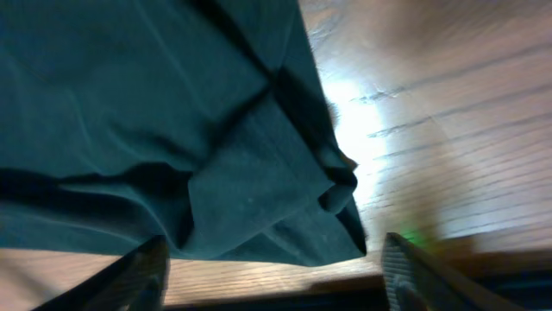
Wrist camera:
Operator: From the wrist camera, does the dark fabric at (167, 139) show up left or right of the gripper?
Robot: left
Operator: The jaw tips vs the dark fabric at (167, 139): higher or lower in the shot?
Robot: lower
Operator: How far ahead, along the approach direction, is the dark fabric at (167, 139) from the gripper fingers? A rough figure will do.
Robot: 11 cm
